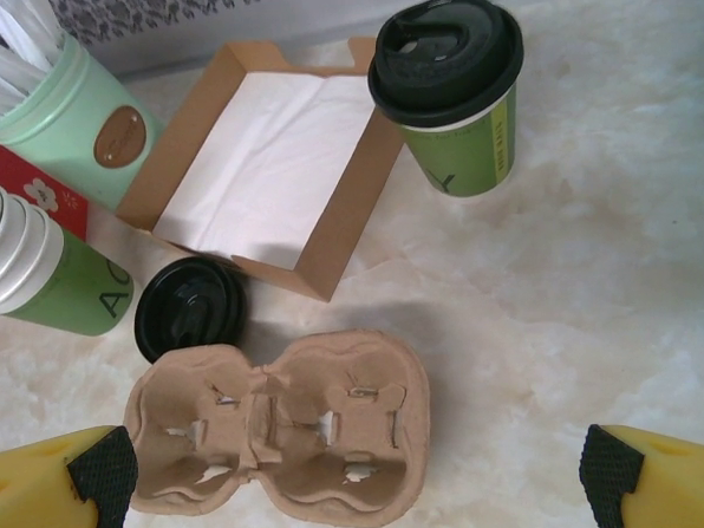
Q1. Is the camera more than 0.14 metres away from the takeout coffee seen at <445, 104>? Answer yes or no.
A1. Yes.

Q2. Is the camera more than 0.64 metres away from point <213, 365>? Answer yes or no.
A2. No.

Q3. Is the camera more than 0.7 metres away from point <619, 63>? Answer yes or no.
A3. No.

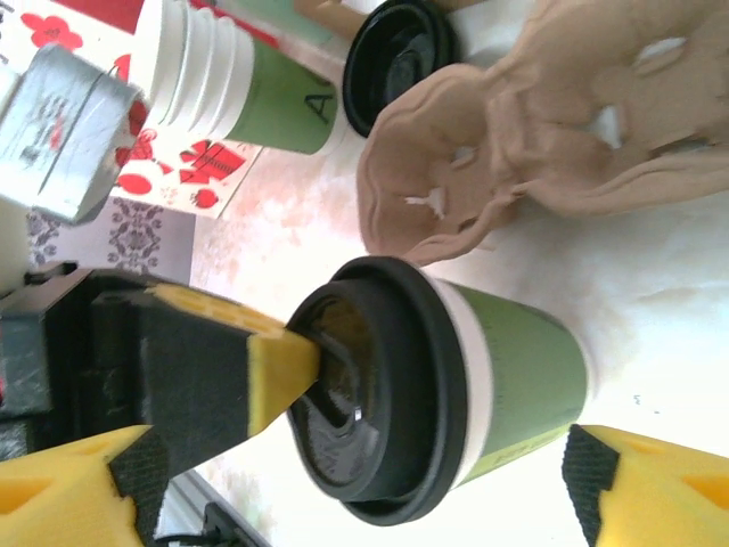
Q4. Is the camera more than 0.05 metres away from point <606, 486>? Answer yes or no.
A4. Yes.

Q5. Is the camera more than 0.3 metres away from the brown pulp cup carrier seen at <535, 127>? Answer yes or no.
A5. No.

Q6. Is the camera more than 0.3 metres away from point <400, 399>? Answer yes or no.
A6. No.

